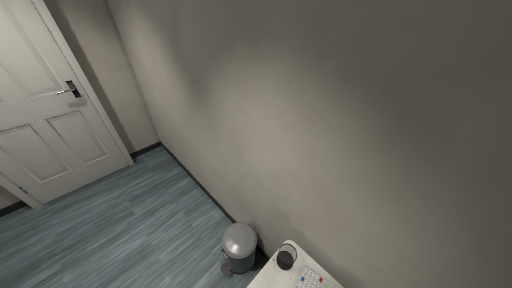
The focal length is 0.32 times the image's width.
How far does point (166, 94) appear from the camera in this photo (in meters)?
1.505

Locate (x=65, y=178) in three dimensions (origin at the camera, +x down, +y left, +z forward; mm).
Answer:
(350, 1930, 1833)

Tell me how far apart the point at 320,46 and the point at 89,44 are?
80.57 inches

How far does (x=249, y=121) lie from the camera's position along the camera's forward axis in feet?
2.808

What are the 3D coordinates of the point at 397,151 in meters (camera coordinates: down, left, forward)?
(0.019, -0.363, 0.464)

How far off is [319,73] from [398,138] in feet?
0.867

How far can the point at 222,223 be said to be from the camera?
1743 mm

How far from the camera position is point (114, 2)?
1419mm

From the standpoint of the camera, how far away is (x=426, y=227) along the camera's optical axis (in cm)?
49.7

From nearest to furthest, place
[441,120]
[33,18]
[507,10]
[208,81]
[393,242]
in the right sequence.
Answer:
[507,10] < [441,120] < [393,242] < [208,81] < [33,18]

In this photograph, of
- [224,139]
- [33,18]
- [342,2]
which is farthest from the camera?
[33,18]

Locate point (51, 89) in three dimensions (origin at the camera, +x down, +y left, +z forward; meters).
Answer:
(-0.445, 1.668, 1.476)

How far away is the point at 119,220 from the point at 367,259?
202.7cm

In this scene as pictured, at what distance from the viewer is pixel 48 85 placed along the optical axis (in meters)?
1.451

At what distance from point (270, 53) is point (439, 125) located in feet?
1.591

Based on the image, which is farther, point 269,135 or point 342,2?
point 269,135

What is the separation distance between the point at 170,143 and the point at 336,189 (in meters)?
2.004

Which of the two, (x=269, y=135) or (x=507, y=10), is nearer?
(x=507, y=10)

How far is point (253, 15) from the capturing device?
588 mm

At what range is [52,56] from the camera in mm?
1391

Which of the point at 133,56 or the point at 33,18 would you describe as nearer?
the point at 33,18

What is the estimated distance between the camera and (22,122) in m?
1.444

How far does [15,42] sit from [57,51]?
7.71 inches
